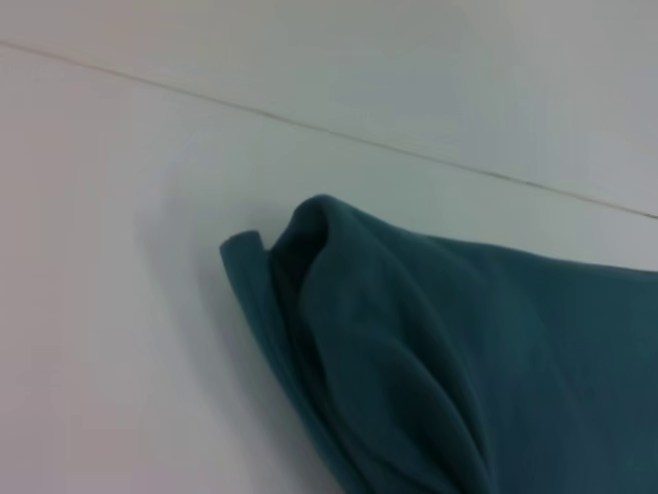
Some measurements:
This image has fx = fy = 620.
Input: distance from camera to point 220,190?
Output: 26.4 centimetres.
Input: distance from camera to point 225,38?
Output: 32.9 centimetres.
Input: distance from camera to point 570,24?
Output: 58.7 centimetres.
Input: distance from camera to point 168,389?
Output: 20.3 centimetres.
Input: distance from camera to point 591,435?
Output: 28.4 centimetres.
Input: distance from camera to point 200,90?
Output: 29.6 centimetres.
